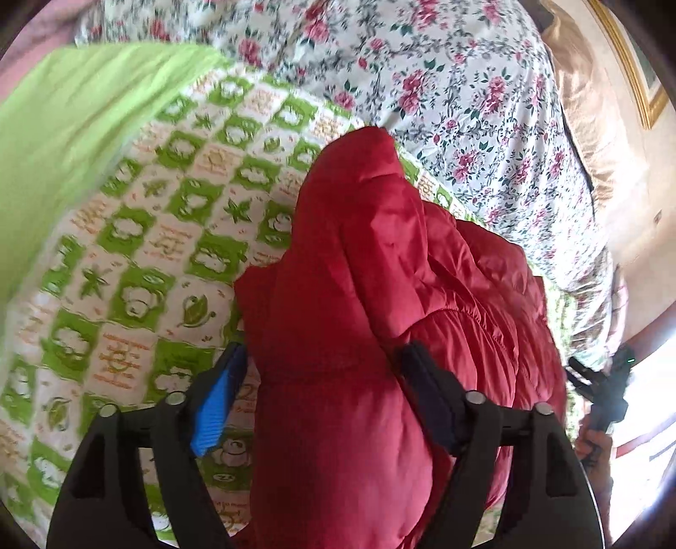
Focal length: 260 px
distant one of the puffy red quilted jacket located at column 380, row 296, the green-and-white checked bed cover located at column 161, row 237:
The green-and-white checked bed cover
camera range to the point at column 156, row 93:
17.8 cm
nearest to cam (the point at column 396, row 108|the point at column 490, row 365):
The point at column 490, row 365
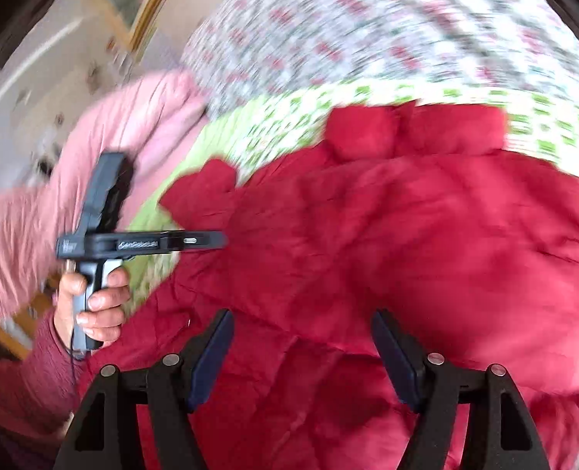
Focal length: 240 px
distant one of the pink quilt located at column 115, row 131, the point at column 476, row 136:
The pink quilt located at column 115, row 131
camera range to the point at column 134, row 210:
66.3 cm
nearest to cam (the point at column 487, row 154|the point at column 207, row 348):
The point at column 207, row 348
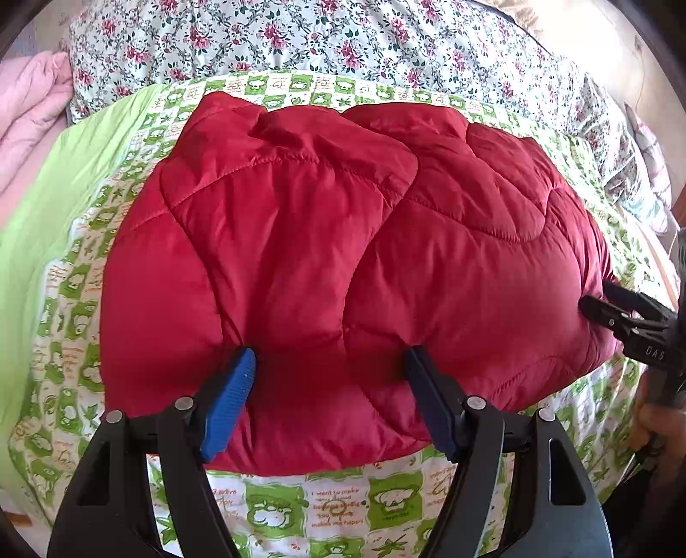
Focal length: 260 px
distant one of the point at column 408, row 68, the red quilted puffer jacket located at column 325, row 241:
The point at column 408, row 68
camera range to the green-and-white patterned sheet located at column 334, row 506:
12.7 cm
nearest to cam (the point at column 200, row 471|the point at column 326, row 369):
The point at column 200, row 471
